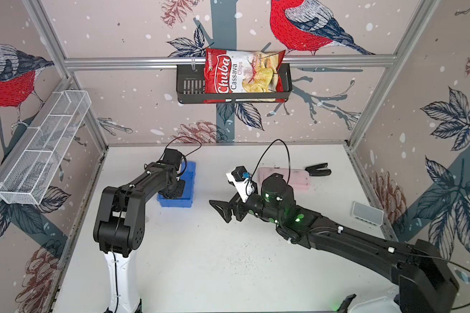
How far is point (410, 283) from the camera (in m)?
0.412
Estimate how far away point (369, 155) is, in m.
1.151
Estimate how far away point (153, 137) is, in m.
1.239
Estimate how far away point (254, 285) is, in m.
0.836
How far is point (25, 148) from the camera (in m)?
0.723
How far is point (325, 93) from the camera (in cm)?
107.6
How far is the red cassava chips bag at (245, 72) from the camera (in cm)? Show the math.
Edge pixels: (245, 50), (245, 93)
Physical size ≈ 13.7 cm
Size in pixels = 93 − 50 = 43 px
Focal length ≈ 260 px
Depth = focal length × physical size / size in pixels = 260 × 13.7 / 43 = 82.8 cm
